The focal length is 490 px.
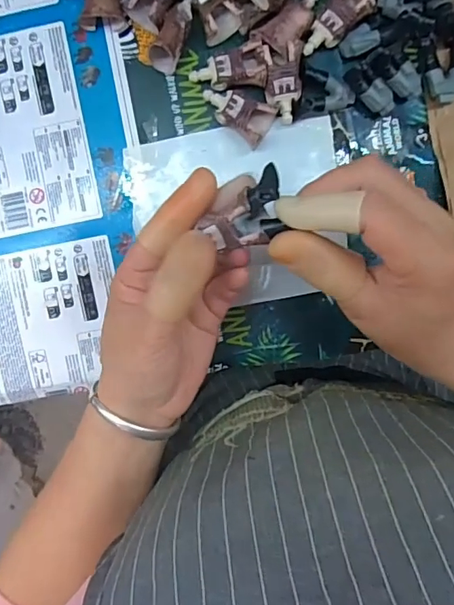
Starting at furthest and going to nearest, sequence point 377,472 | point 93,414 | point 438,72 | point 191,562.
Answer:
1. point 438,72
2. point 93,414
3. point 377,472
4. point 191,562

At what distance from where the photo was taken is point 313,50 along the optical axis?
1.054ft

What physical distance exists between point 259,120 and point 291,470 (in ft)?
0.730

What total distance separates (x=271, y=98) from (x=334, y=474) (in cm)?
23.2

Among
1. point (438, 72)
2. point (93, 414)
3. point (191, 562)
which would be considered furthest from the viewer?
point (438, 72)

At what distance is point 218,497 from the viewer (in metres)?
0.223

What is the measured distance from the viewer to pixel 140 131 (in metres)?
0.330

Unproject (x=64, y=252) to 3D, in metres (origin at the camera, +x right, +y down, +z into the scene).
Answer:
(-0.116, -0.036, 0.336)

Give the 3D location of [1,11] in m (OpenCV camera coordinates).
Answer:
(-0.156, -0.201, 0.318)

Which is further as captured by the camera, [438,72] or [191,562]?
[438,72]

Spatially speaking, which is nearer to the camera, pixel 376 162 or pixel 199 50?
pixel 376 162

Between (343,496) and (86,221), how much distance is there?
0.237m

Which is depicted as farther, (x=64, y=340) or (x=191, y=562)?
(x=64, y=340)

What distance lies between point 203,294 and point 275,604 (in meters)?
0.158

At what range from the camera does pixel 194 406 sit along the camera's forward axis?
41.5cm

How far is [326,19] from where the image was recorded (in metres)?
0.310

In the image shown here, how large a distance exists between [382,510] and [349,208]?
0.421ft

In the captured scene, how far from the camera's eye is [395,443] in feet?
0.786

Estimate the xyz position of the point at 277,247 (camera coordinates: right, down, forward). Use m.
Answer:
(0.023, -0.027, 0.236)

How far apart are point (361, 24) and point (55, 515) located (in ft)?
1.209

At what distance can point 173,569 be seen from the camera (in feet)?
0.659

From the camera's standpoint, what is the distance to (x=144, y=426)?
28.4 centimetres

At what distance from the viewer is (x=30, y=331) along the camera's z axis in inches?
13.48
